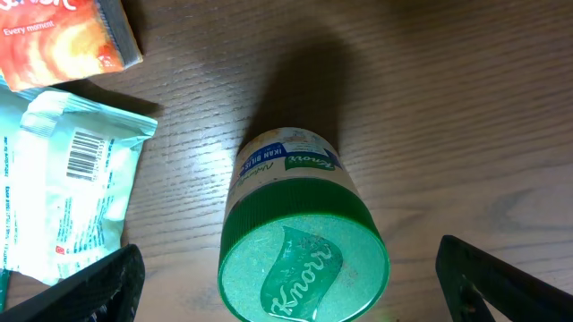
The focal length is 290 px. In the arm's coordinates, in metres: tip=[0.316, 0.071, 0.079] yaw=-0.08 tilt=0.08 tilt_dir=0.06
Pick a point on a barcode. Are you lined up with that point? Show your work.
Barcode: at (88, 144)
Where the gripper would land: (281, 249)
Gap right in the picture ~ -0.092 m
Gap up in the picture ~ 0.020 m
Picture right, in the arm's axes = (cos(yaw), sin(yaw)) = (cos(-0.08), sin(-0.08)) = (0.997, -0.080)
Picture up, in the arm's axes = (-sin(yaw), cos(yaw)) = (0.080, 0.997)
Move = gap right * picture right + gap up * picture up = -0.092 * (0.997, -0.080) + 0.020 * (0.080, 0.997) = (-0.090, 0.027) m
Target = tip + move = (0.316, 0.071) + (-0.090, 0.027) = (0.226, 0.098) m
Distance to move = sqrt((-0.090)**2 + 0.027**2) = 0.094 m
Lined up (within 0.02 m)? 0.094 >= 0.02, so no
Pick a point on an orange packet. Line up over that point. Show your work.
Orange packet: at (66, 37)
Where the gripper would land: (281, 249)
Gap right in the picture ~ -0.083 m
Gap up in the picture ~ 0.069 m
Picture right, in the arm's axes = (cos(yaw), sin(yaw)) = (cos(-0.08), sin(-0.08)) = (0.997, -0.080)
Picture up, in the arm's axes = (-sin(yaw), cos(yaw)) = (0.080, 0.997)
Move = gap right * picture right + gap up * picture up = -0.083 * (0.997, -0.080) + 0.069 * (0.080, 0.997) = (-0.077, 0.075) m
Target = tip + move = (0.316, 0.071) + (-0.077, 0.075) = (0.239, 0.146) m
Distance to move = sqrt((-0.077)**2 + 0.075**2) = 0.107 m
Lined up before the move (within 0.02 m)? 0.107 >= 0.02, so no
